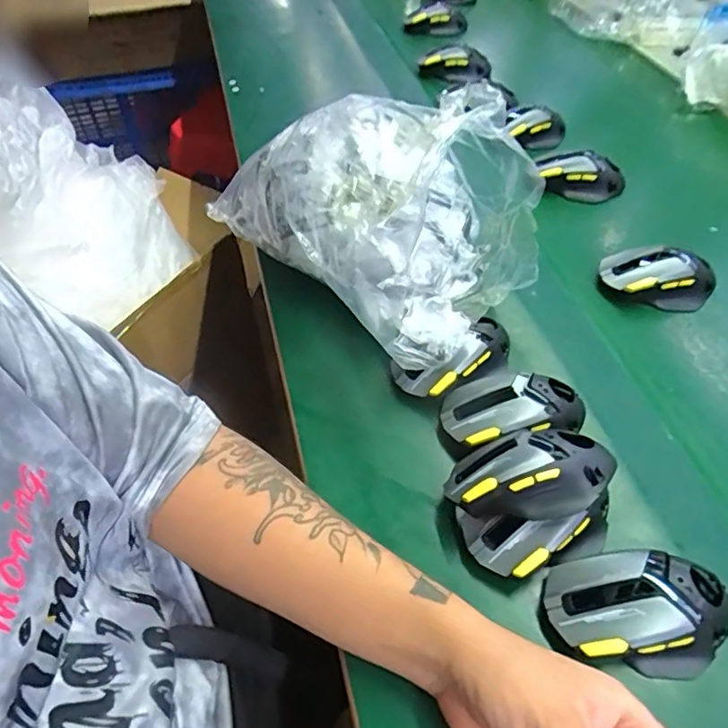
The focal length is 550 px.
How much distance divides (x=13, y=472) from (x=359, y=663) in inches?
9.37

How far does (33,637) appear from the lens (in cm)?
25.3

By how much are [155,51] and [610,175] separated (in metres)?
1.275

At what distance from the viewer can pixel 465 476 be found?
40.4cm

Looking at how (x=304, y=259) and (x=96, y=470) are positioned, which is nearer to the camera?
(x=96, y=470)

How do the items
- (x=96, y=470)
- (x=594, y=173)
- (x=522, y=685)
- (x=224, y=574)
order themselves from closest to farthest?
(x=522, y=685)
(x=96, y=470)
(x=224, y=574)
(x=594, y=173)

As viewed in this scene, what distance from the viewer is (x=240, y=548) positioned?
0.358 m

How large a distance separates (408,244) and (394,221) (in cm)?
2.4

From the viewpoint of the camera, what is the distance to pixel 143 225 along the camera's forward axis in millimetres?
848

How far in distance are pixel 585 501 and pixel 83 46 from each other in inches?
67.52

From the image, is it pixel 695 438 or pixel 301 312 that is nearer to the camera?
pixel 695 438

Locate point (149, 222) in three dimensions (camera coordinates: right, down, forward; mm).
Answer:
(-345, -227, 878)

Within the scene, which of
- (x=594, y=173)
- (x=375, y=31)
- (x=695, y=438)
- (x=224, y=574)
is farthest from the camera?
(x=375, y=31)

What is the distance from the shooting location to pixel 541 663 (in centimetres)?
29.9

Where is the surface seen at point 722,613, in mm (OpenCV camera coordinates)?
(225, 157, 343)

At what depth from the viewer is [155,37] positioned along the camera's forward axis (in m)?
1.401

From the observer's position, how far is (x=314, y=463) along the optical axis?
459 mm

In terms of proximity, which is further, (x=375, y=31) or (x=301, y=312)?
(x=375, y=31)

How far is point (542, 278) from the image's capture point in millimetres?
579

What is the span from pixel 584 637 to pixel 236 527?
0.758 ft

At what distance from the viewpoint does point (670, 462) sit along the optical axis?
0.433m

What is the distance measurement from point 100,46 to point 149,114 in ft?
0.724

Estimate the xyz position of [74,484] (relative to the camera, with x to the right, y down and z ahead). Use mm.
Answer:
(-158, 66, 298)
